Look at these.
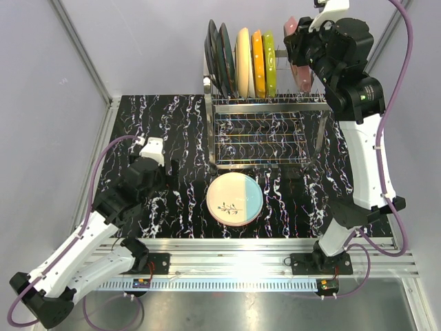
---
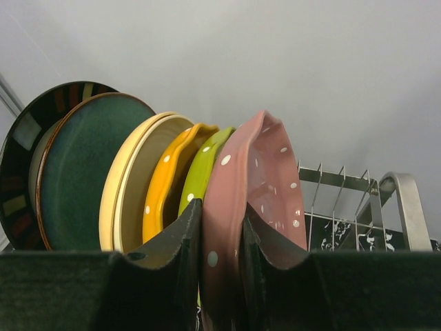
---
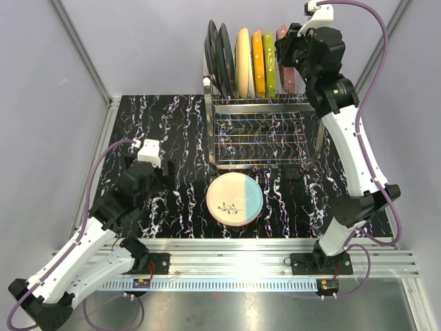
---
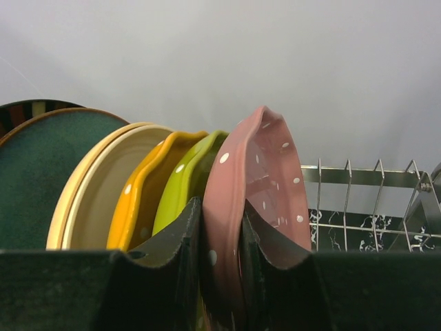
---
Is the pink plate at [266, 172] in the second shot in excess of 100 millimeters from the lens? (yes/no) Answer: yes
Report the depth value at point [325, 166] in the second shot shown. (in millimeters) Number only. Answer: 605
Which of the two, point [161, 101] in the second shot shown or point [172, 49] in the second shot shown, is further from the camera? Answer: point [161, 101] in the second shot shown
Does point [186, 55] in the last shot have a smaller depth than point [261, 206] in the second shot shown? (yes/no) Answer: no
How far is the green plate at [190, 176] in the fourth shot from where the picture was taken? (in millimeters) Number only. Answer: 160
